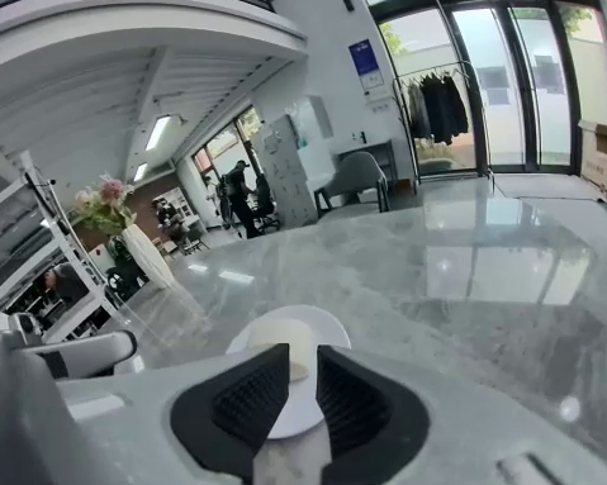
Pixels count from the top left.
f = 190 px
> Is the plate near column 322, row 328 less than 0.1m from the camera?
no
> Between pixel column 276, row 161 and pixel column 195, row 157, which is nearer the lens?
pixel column 276, row 161
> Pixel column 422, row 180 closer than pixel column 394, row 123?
no
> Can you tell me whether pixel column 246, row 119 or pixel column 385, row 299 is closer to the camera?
pixel column 385, row 299
